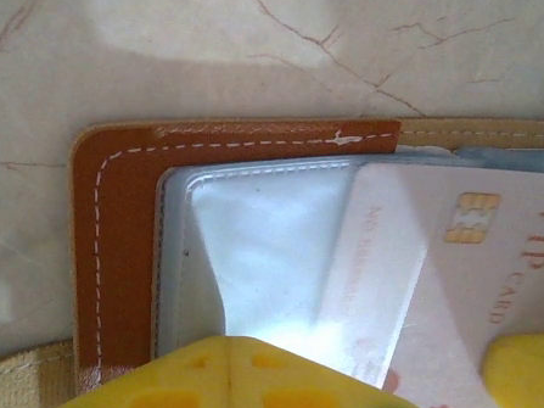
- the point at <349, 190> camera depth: 86 mm
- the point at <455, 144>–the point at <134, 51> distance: 65 mm
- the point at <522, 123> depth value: 103 mm
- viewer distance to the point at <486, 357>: 119 mm
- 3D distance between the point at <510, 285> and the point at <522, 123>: 35 mm
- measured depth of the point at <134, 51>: 65 mm
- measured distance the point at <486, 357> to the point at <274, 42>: 91 mm
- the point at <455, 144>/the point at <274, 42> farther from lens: the point at <455, 144>
